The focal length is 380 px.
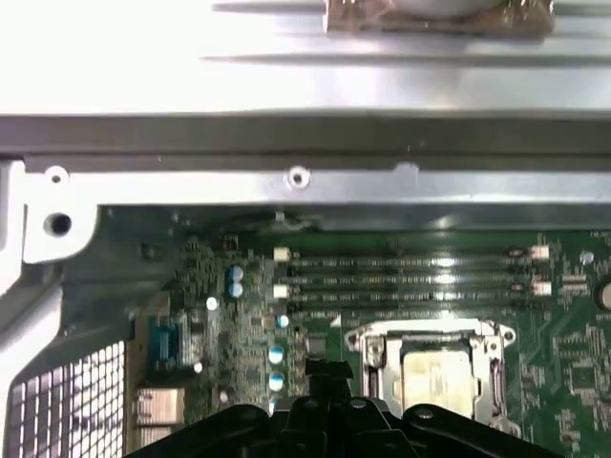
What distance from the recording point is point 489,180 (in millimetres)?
81

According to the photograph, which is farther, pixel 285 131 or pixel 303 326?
pixel 303 326

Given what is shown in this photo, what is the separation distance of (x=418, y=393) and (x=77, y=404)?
17.1cm

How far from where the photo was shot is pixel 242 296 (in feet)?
0.744

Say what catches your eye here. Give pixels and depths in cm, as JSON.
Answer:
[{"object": "pale plate", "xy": [434, 377], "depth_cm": 21.7}]

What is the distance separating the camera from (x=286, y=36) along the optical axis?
266mm

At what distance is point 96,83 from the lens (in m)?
0.248

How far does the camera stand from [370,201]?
0.080 metres

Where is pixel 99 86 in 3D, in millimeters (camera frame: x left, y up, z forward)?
(136, 98, 247)

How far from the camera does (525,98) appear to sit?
0.268 metres

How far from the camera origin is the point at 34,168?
78 mm

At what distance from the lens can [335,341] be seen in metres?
0.225

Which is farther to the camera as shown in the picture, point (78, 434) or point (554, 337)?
point (554, 337)

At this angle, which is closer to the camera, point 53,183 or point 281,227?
point 53,183

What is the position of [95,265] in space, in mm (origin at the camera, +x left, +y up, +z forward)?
(60, -9, 108)

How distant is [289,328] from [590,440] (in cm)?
19.2

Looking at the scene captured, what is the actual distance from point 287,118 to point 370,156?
19 millimetres

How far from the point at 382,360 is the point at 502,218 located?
0.104 meters
